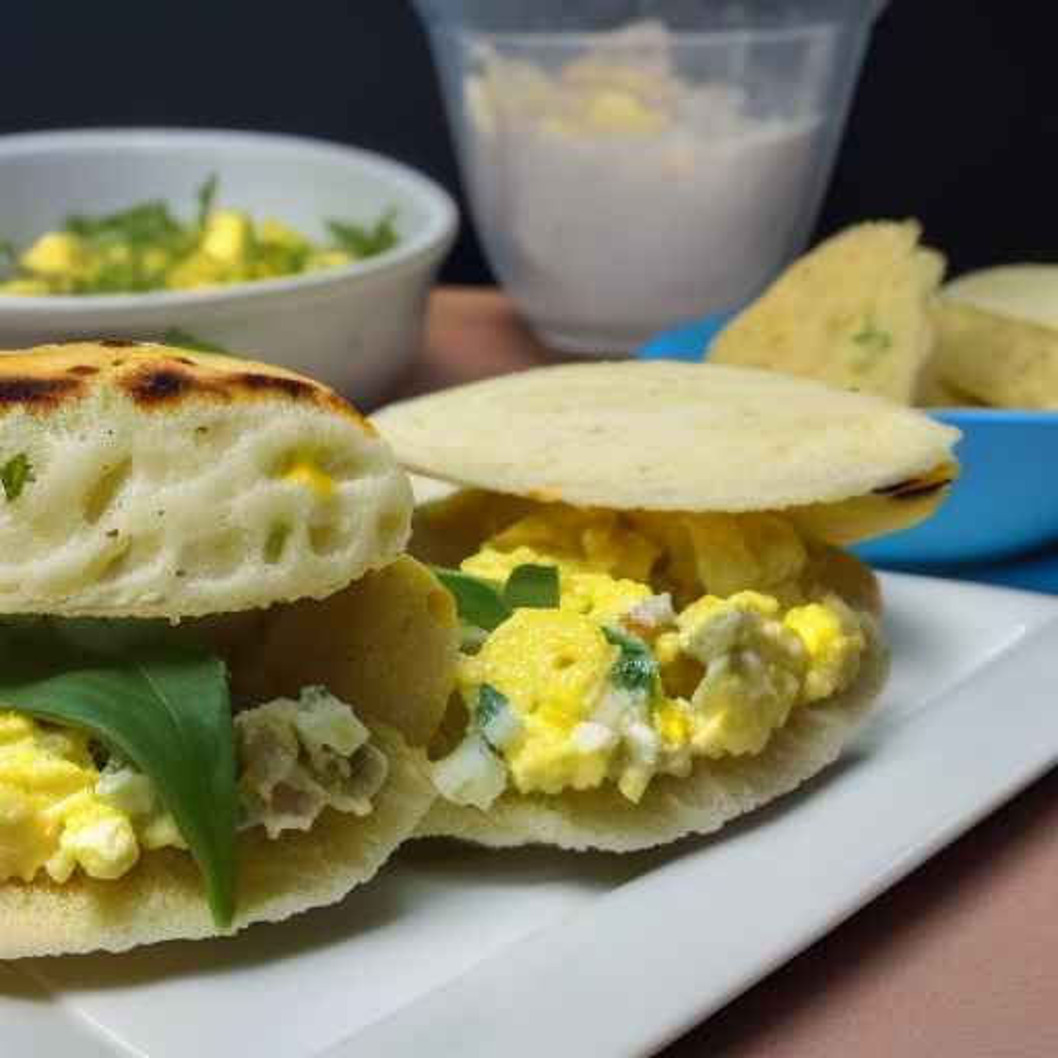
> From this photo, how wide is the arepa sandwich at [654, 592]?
10.7 centimeters
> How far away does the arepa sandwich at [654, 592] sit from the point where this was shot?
50.6 centimeters
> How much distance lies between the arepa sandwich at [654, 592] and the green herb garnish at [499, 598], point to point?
3.8 centimeters
